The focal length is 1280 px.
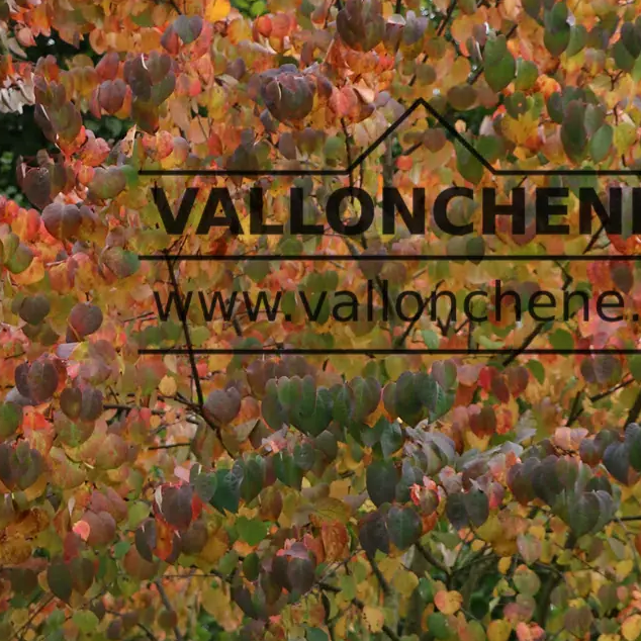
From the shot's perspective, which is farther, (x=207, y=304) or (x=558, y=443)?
(x=207, y=304)

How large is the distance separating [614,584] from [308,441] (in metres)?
1.01

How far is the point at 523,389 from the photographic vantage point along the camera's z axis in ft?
9.15

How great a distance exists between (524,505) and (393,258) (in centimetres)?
59

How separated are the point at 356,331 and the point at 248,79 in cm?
67

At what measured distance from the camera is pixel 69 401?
2495 millimetres

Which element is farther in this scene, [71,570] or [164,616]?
[164,616]

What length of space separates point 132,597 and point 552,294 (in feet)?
6.45

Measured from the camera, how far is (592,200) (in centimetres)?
264

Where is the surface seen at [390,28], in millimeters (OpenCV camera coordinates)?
(147, -613, 2649)

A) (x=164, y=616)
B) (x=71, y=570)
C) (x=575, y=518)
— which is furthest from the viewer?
(x=164, y=616)

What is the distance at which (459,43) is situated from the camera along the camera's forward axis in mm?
3031

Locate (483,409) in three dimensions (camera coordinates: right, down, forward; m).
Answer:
(0.35, 0.19, 2.72)

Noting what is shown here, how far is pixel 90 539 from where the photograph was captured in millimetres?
2589

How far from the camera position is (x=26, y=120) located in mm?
6449

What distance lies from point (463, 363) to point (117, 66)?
1.06 meters

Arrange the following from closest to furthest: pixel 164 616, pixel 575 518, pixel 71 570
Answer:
pixel 575 518 < pixel 71 570 < pixel 164 616

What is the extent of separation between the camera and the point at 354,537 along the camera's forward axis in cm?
283

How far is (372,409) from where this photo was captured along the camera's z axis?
232 centimetres

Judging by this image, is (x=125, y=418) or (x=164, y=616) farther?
(x=164, y=616)

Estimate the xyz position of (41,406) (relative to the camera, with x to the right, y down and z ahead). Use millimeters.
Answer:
(-602, 185, 2845)

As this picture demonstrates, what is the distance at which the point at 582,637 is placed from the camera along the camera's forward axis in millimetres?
2997

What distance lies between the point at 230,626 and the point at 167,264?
1.44 meters
